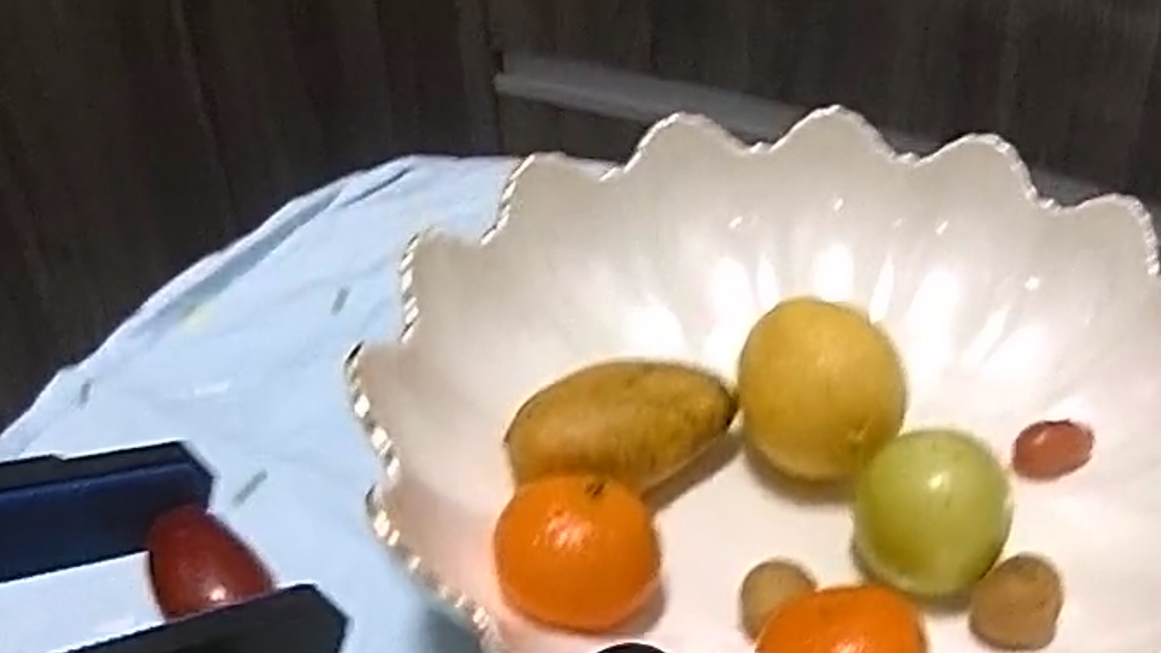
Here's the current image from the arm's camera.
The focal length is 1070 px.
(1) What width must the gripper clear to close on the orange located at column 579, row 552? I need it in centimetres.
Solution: The orange located at column 579, row 552: about 4.6 centimetres.
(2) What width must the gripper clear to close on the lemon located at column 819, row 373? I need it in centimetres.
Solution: The lemon located at column 819, row 373: about 5.2 centimetres.
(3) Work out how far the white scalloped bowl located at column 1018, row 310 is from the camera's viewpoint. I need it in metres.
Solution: Roughly 0.380 metres from the viewpoint.
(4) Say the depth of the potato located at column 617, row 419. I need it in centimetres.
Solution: Its depth is about 32.3 centimetres.
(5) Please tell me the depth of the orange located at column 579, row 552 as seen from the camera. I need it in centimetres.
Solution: Maybe 28.7 centimetres.
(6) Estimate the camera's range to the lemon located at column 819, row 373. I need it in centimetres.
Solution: That's 31.7 centimetres.
